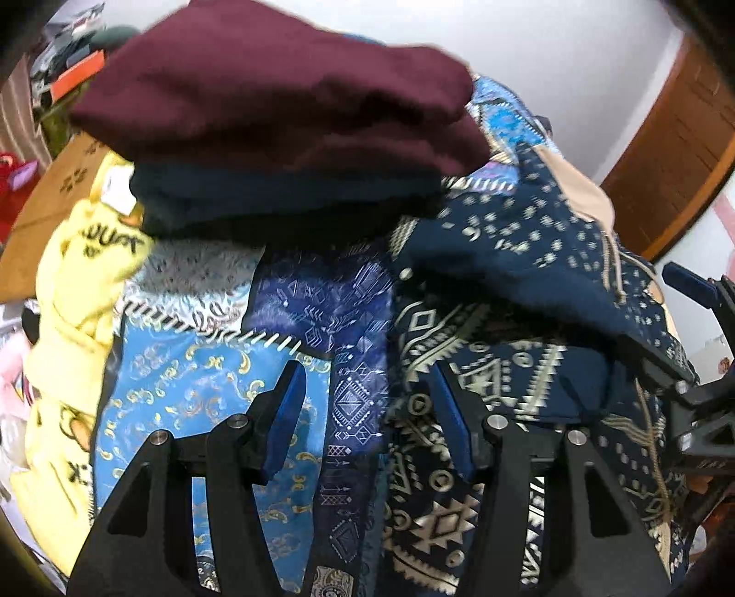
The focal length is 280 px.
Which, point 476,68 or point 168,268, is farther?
point 476,68

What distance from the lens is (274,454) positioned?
6.9 cm

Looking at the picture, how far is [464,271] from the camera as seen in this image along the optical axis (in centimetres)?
18.4

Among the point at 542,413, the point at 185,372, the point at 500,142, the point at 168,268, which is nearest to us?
the point at 542,413

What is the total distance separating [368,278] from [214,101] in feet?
0.603

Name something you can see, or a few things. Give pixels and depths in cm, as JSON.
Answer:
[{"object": "bed", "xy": [207, 391], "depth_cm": 16.0}]

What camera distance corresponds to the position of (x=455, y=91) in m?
0.156

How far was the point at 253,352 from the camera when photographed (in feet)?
0.612

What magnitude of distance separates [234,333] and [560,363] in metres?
0.227

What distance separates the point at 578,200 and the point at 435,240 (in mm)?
275

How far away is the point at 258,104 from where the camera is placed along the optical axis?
10.5 cm

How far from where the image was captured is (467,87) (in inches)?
6.54

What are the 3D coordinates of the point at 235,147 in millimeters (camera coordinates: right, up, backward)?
(-71, 79, -123)

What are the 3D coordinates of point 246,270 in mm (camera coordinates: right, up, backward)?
(-105, 22, -228)

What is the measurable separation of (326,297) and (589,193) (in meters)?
0.397

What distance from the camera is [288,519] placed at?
6.00 inches

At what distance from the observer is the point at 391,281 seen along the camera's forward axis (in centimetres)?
21.6

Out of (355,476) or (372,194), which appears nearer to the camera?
(355,476)
